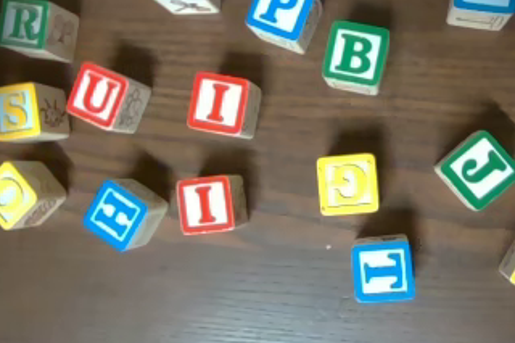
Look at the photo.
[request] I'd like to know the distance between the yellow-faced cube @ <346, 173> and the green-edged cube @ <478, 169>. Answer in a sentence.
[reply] Between the yellow-faced cube @ <346, 173> and the green-edged cube @ <478, 169>, the distance is 0.066 m.
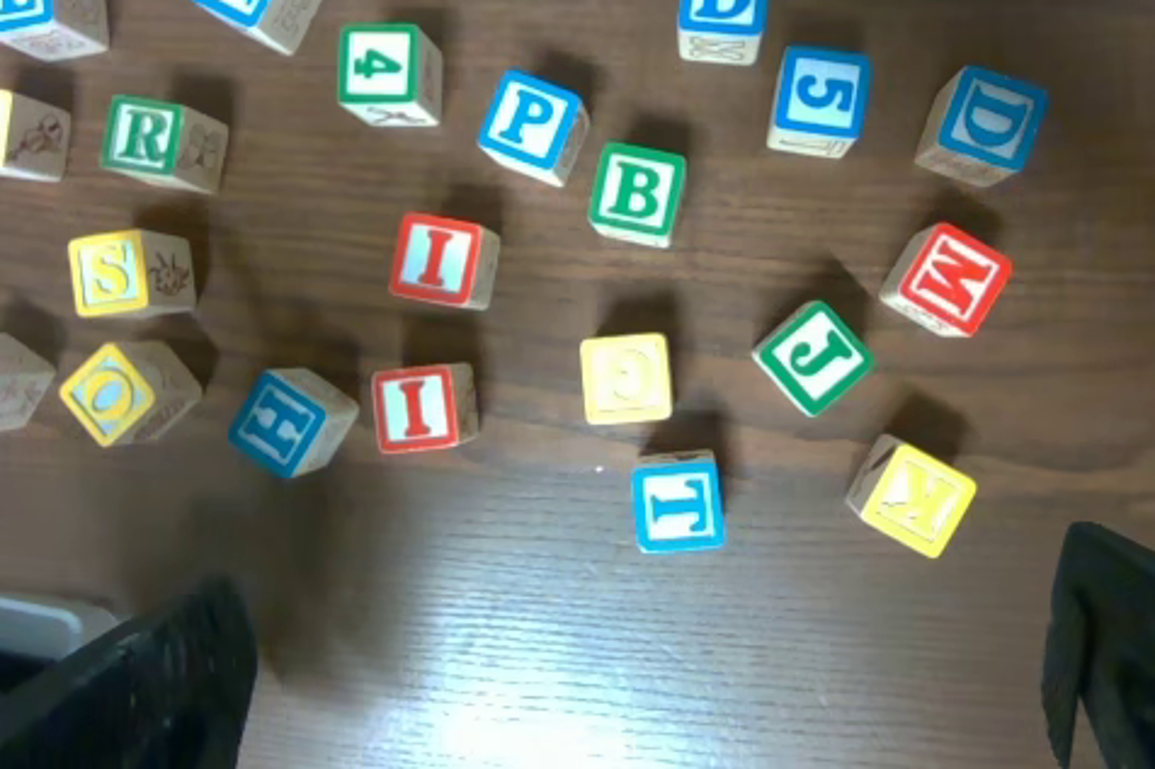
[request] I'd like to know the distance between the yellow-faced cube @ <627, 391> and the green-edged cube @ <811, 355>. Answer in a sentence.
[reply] Between the yellow-faced cube @ <627, 391> and the green-edged cube @ <811, 355>, the distance is 0.065 m.
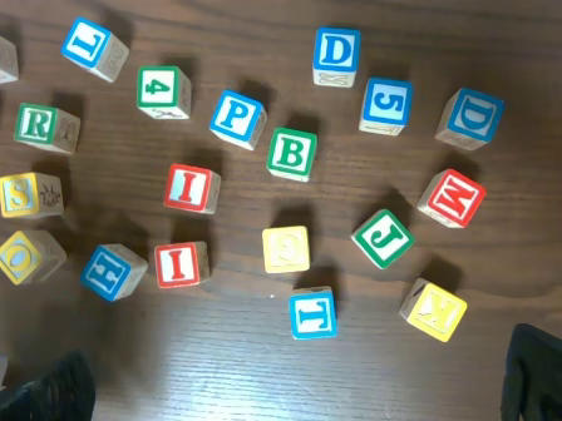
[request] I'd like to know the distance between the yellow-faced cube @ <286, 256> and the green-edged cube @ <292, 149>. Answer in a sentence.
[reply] Between the yellow-faced cube @ <286, 256> and the green-edged cube @ <292, 149>, the distance is 0.073 m.
